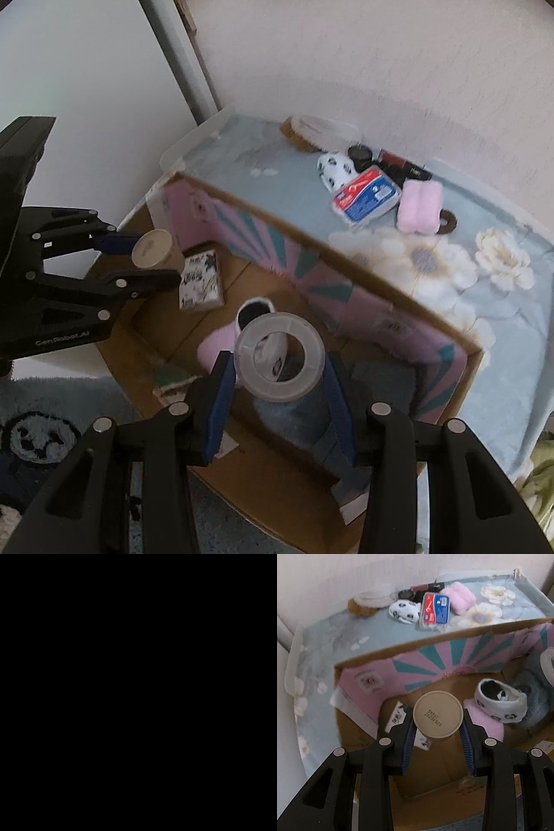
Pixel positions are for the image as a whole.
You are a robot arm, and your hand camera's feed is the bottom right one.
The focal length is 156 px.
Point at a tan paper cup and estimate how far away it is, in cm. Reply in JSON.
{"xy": [437, 712], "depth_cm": 10.5}
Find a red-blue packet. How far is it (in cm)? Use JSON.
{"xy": [435, 608], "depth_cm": 27.6}
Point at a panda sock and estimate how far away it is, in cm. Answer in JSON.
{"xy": [501, 702], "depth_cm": 16.9}
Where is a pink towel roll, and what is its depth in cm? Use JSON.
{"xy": [459, 599], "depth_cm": 30.1}
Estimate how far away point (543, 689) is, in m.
0.200
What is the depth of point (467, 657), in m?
0.213
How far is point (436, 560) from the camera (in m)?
0.271
